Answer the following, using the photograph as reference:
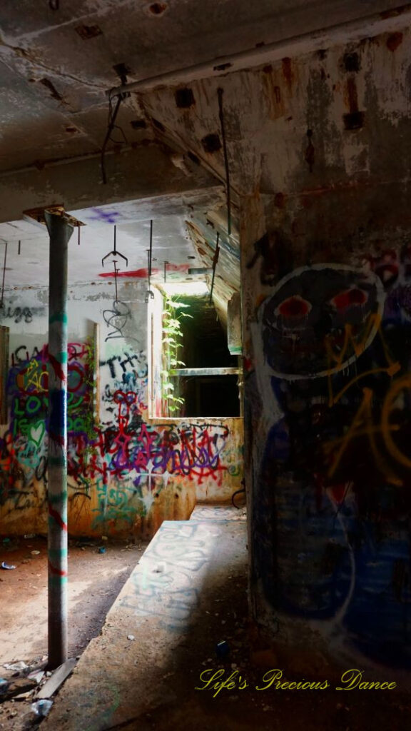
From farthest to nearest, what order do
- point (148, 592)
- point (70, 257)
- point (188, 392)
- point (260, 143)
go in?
point (188, 392) > point (70, 257) > point (148, 592) > point (260, 143)

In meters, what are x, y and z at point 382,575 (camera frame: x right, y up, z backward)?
(1.03, -1.22, -2.43)

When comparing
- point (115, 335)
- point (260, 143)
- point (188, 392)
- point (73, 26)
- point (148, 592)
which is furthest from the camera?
point (188, 392)

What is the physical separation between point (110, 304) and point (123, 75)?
4.80 meters

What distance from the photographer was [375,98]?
2418 mm

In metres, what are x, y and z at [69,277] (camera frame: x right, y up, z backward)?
(-2.25, 1.46, -6.93)

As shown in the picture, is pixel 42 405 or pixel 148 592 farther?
pixel 42 405

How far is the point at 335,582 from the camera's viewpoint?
98.1 inches

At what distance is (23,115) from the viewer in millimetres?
3104

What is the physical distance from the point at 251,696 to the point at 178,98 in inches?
142

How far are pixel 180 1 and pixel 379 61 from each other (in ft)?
3.75

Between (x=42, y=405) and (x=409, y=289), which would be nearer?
(x=409, y=289)

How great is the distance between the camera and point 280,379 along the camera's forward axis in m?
2.63

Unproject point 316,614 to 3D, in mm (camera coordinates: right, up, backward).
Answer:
(664, -1492, -2504)

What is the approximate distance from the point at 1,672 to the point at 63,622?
3.17ft

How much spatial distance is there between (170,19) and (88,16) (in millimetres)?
421

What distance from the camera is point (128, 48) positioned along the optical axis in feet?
7.80

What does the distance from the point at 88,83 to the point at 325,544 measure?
325cm

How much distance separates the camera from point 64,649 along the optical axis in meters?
3.53

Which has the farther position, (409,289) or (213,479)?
(213,479)

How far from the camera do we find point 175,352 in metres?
8.25

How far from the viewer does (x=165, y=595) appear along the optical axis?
140 inches

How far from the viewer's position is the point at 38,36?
7.55ft
